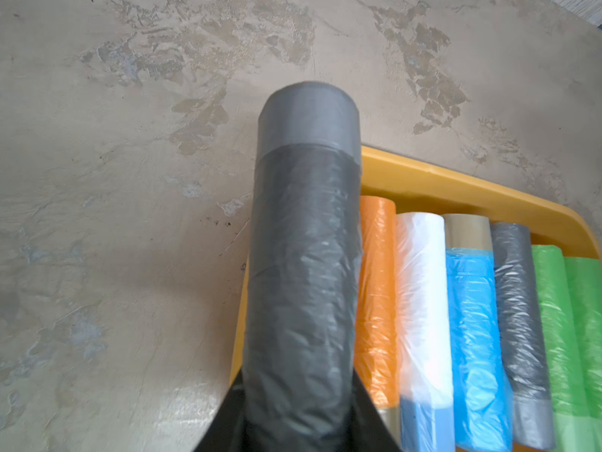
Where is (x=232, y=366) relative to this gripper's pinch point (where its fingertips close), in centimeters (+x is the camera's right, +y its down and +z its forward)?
(-4.3, 3.7, 6.9)

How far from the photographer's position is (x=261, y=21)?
269 millimetres

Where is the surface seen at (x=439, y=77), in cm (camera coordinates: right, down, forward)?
(19.0, -19.0, 34.3)

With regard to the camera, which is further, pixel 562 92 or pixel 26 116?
pixel 562 92

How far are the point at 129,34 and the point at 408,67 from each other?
1.037ft

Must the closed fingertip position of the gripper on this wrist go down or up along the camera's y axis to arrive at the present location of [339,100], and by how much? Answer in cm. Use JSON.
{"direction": "up", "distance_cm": 9.3}

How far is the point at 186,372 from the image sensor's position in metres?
0.193

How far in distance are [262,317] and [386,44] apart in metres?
0.371

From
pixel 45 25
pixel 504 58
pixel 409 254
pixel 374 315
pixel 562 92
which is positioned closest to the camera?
pixel 374 315

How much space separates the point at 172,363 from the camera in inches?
7.53

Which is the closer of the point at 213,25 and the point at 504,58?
the point at 213,25

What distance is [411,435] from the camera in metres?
0.157

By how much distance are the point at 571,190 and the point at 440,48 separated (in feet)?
0.941

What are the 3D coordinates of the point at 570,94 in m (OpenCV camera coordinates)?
(0.471, -0.214, 0.442)

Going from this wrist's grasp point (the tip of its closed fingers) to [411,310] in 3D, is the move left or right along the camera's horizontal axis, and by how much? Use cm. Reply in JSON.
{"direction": "right", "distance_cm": 7.6}

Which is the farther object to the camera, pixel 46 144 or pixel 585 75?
pixel 585 75

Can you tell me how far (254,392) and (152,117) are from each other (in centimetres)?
23.2

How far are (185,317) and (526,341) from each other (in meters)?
0.260

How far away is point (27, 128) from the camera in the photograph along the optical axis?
0.616 feet

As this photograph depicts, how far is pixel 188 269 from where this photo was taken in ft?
0.674

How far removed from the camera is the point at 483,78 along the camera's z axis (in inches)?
14.68

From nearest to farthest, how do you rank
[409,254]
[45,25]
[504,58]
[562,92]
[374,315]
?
[374,315] < [409,254] < [45,25] < [504,58] < [562,92]

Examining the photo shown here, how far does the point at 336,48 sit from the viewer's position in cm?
29.5

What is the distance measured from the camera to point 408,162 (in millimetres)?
200

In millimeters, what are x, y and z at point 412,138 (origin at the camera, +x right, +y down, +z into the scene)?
(136, -100, 308)

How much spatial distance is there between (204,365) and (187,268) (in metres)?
0.071

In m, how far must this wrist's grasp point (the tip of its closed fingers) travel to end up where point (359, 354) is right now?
0.075
